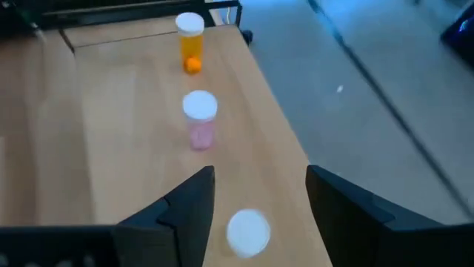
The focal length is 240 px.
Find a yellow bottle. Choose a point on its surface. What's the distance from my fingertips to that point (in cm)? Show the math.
Where the fingertips would meet: at (265, 174), depth ≈ 10.9 cm
Yellow bottle: at (189, 21), depth ≈ 22.3 cm
Ahead = object depth - fingertip depth = 22.3 - 10.9 = 11.4 cm
Right of the fingertips ≈ -5.9 cm
Down from the fingertips ≈ -12.2 cm
Distance = √(ahead² + right² + down²) = √(11.4² + (-5.9)² + (-12.2)²) = 17.7 cm
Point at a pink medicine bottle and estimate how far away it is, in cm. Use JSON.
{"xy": [200, 101], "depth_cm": 18.2}
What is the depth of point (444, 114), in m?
1.684
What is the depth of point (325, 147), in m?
1.430
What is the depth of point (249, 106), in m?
0.260
